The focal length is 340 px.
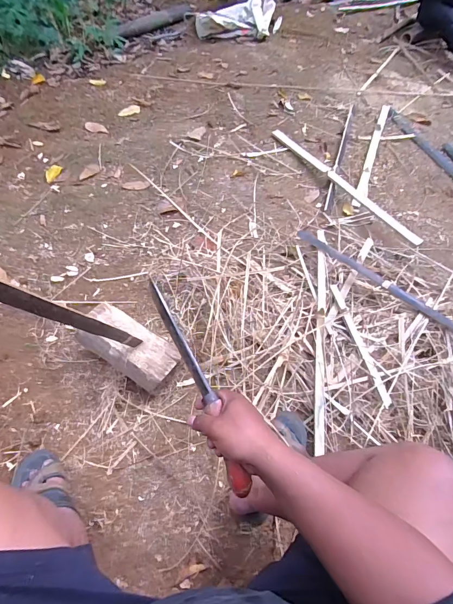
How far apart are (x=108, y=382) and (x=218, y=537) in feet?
1.496

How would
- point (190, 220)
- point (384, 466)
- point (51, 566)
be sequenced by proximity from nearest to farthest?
point (51, 566) < point (384, 466) < point (190, 220)

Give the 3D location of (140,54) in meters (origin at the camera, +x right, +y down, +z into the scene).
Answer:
(-0.524, -1.507, 2.098)

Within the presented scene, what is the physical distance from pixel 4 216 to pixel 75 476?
3.106 feet

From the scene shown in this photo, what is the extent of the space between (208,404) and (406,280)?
3.161 feet

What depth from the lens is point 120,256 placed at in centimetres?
117.1

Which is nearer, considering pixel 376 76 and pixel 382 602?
pixel 382 602

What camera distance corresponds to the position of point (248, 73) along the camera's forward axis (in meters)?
1.993

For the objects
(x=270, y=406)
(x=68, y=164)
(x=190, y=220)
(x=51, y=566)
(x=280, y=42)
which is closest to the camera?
(x=51, y=566)

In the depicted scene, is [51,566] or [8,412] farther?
[8,412]

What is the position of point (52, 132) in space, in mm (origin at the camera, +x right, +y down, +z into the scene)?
(-779, -760, 1547)

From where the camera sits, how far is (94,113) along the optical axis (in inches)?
65.05

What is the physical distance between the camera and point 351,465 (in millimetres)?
527

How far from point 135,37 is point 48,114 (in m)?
1.074

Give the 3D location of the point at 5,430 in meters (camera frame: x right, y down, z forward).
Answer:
(-0.530, 0.309, 0.827)

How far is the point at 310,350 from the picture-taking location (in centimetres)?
99.3

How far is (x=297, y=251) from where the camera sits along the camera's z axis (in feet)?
3.870

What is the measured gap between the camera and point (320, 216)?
1.353 meters

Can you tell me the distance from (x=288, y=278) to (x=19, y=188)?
1.084 m

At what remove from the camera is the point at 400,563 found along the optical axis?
31.2 cm

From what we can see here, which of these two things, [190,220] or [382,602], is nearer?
[382,602]

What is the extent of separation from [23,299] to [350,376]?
0.825 m

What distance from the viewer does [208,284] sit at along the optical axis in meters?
1.048
